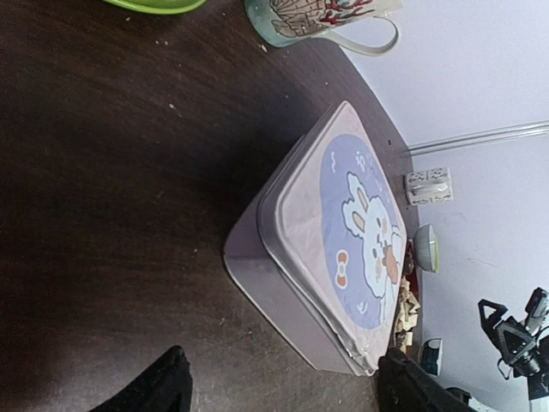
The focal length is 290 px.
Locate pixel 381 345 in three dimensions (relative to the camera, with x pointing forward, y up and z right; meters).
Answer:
(0.216, -0.110, 0.083)

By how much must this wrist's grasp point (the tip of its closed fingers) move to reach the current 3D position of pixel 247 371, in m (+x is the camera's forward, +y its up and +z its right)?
(0.092, -0.059, -0.026)

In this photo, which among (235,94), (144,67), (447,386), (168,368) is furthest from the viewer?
(447,386)

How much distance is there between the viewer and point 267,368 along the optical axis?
0.663 feet

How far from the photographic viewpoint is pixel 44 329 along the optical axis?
0.089m

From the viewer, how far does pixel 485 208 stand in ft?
2.465

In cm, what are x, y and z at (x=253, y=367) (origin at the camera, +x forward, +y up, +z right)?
(19.1, -11.2, -2.1)

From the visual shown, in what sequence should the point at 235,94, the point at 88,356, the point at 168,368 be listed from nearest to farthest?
1. the point at 168,368
2. the point at 88,356
3. the point at 235,94

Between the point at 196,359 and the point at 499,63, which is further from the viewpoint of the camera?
the point at 499,63

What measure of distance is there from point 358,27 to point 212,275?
0.484 metres

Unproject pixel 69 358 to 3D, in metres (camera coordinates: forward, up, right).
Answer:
(0.096, -0.065, -0.096)

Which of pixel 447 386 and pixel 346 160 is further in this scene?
pixel 447 386

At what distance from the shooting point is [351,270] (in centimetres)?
19.0

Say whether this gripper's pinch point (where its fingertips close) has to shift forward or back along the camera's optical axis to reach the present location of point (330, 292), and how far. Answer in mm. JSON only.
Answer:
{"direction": "forward", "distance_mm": 75}

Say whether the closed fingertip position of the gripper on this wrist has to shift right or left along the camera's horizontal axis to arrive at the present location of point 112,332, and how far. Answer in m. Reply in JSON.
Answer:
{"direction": "left", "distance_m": 0.084}

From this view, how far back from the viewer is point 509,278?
0.665 meters

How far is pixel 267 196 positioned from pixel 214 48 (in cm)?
13.8

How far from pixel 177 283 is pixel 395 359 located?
0.397 ft

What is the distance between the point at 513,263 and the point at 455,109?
48.6 cm

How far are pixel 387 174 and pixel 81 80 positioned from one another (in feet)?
1.790

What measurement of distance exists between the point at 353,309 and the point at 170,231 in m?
0.128

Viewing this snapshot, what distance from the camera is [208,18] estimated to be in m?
0.195

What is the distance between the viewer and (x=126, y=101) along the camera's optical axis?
137 mm

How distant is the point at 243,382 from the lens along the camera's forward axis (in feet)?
0.592

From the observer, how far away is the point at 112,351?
0.114m

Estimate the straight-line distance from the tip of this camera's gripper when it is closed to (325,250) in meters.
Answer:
0.086

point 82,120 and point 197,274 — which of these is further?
point 197,274
